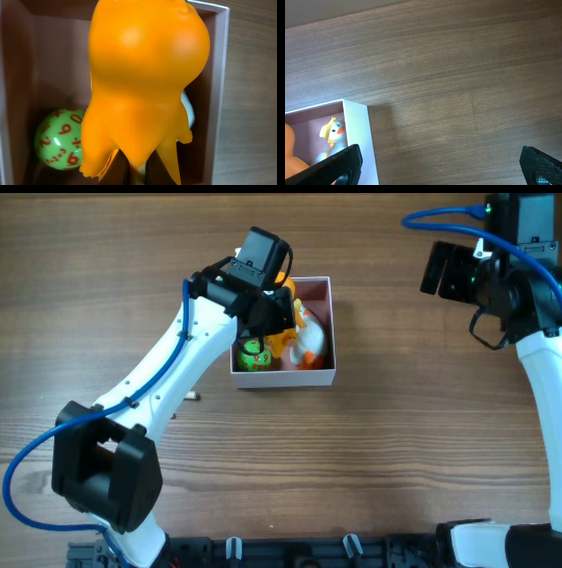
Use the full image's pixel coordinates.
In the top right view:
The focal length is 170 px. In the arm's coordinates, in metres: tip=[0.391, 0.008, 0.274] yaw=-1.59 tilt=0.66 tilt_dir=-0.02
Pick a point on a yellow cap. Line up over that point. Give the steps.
Yellow cap: at (324, 129)
Spot straight below the gripper: (446, 137)
Error right in the picture ≈ -0.251 m
Error up in the picture ≈ 0.015 m
Picture right, in the arm's axes = (cos(yaw), sin(yaw)) = (cos(-1.59), sin(-1.59)) = (-0.019, -1.000)
Picture up, in the arm's axes = (-sin(yaw), cos(yaw)) = (1.000, -0.019)
Move = error right × picture right + error up × picture up = -0.251 × (-0.019, -1.000) + 0.015 × (1.000, -0.019) = (0.020, 0.251) m
Target = tip + move = (0.391, 0.008) + (0.020, 0.251) = (0.411, 0.259) m
Length of the move = √(0.020² + 0.251²) = 0.252 m
Already lined up (within 0.02 m)? 0.252 ≥ 0.02, so no
